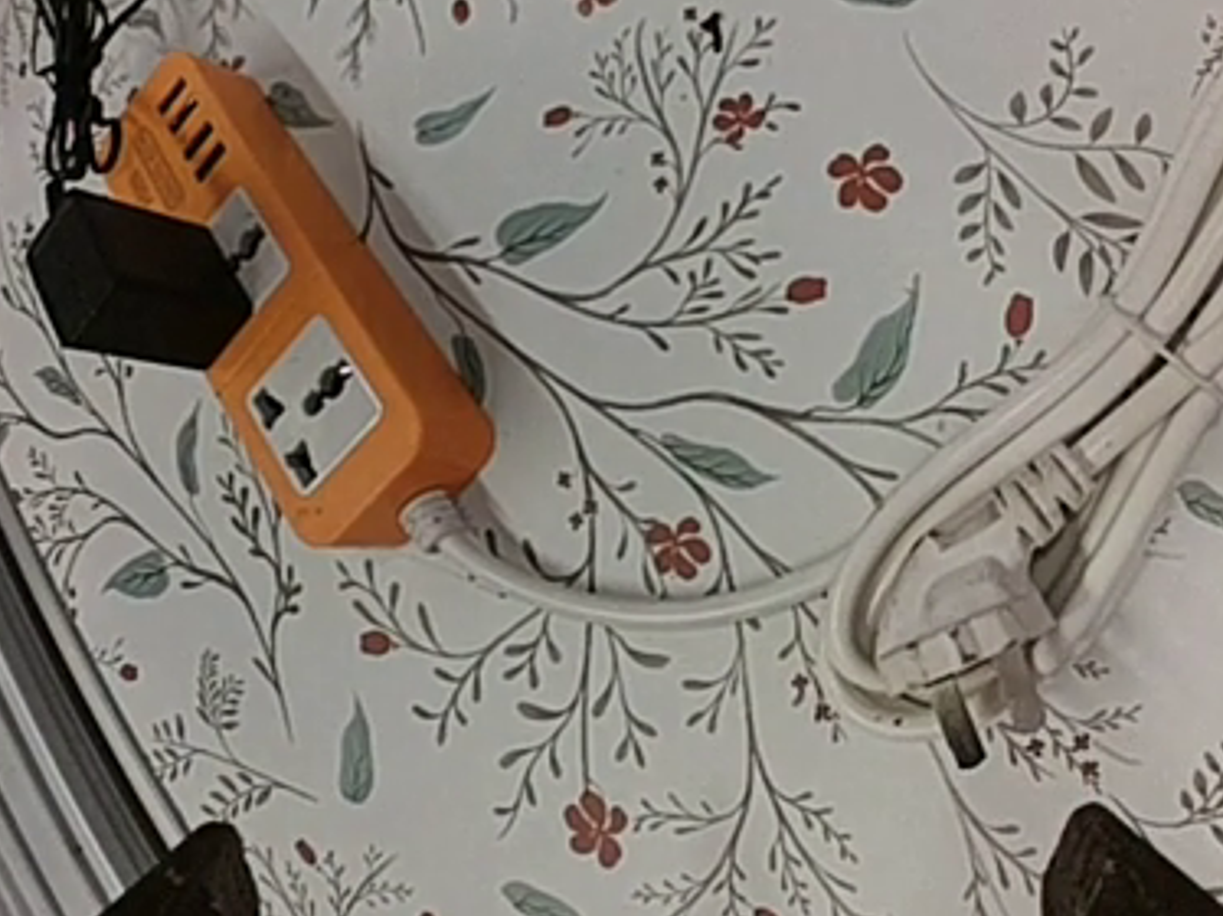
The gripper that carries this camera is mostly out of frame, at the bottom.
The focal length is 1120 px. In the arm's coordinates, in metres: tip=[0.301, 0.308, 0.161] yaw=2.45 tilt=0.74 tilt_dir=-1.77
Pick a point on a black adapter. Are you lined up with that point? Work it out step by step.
Black adapter: at (132, 282)
Going straight down, the gripper lands at: (898, 697)
Error right in the image ≈ -0.165 m
Error up in the image ≈ 0.092 m
Image right, in the arm's axes = (cos(yaw), sin(yaw)) = (cos(2.45), sin(2.45)) = (-0.770, 0.638)
Image up, in the arm's axes = (-sin(yaw), cos(yaw)) = (-0.638, -0.770)
Move = error right × image right + error up × image up = -0.165 × (-0.770, 0.638) + 0.092 × (-0.638, -0.770) = (0.068, -0.176) m
New position = tip + move = (0.301, 0.308) + (0.068, -0.176) = (0.369, 0.132) m
Distance to move = √(0.068² + (-0.176)²) = 0.189 m
Lined up (within 0.02 m)? 0.189 ≥ 0.02, so no
